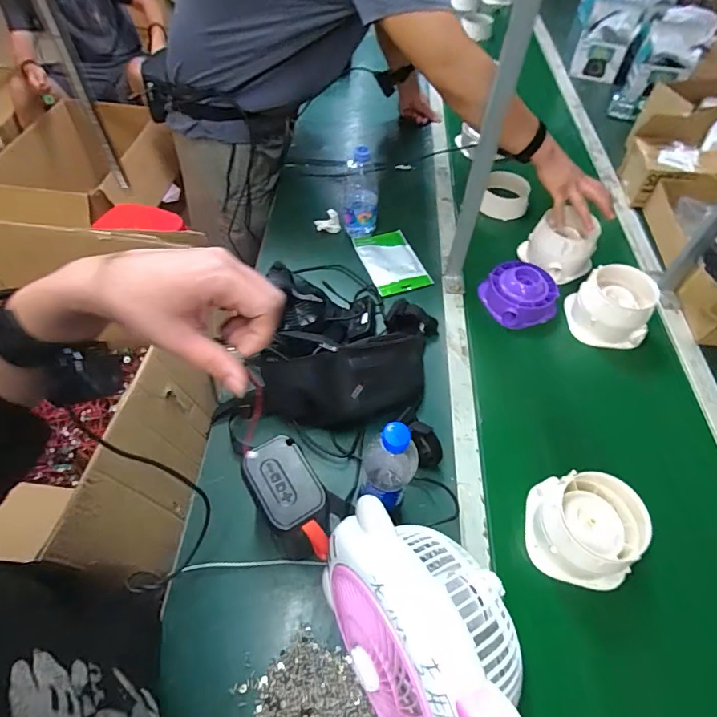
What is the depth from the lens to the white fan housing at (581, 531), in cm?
62.4
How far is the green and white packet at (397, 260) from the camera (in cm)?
96.1
